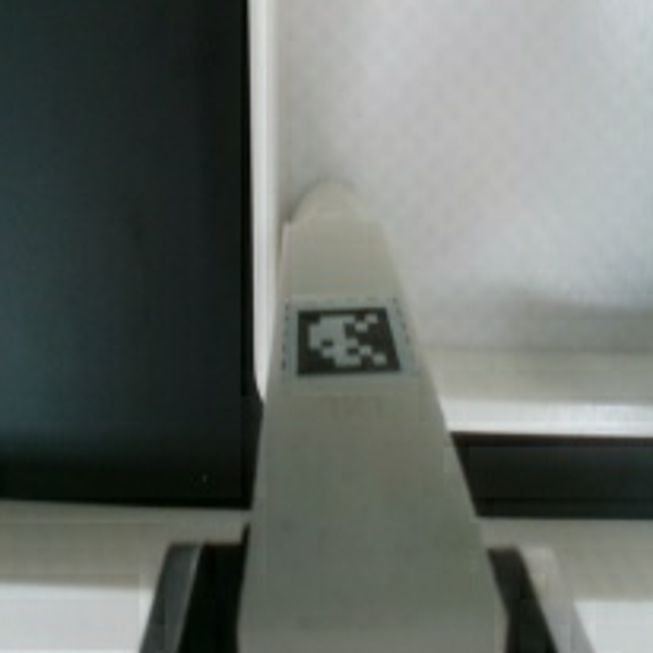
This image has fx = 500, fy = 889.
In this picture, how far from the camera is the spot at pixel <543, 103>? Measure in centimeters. 17.4
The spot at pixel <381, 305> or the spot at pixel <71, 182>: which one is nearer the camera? spot at pixel <381, 305>
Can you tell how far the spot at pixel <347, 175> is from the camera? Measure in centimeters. 17.6
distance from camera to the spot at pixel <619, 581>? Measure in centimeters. 19.2
